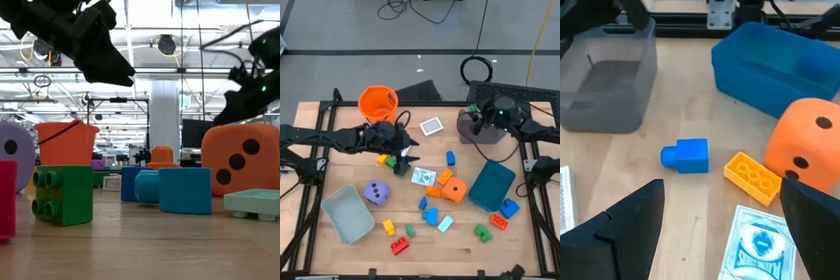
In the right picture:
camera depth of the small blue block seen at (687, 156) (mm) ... 302
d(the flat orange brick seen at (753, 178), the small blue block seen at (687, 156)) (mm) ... 83
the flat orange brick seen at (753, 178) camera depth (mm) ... 298
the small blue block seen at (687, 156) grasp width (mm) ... 59
